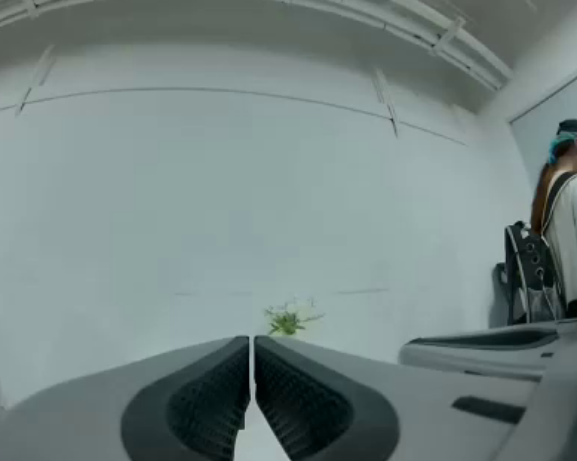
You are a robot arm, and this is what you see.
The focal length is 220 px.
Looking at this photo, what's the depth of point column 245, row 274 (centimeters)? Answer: 91 centimeters.
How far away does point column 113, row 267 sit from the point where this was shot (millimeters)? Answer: 742 millimeters.
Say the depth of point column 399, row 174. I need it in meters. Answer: 1.32 meters.
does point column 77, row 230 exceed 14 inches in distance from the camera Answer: Yes.
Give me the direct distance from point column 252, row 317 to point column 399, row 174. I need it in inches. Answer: 46 inches.
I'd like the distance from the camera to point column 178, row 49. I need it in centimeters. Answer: 108 centimeters.
